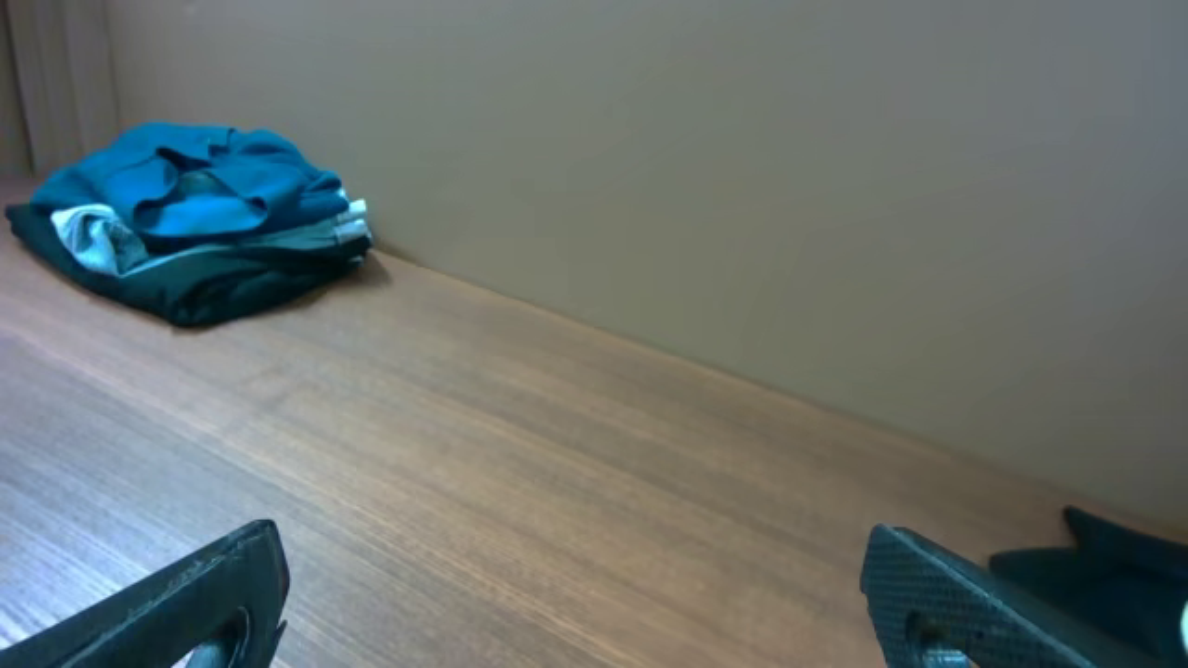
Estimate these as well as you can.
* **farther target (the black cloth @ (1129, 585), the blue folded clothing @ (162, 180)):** blue folded clothing
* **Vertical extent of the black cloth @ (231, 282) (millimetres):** 41
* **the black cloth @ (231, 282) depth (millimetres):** 536
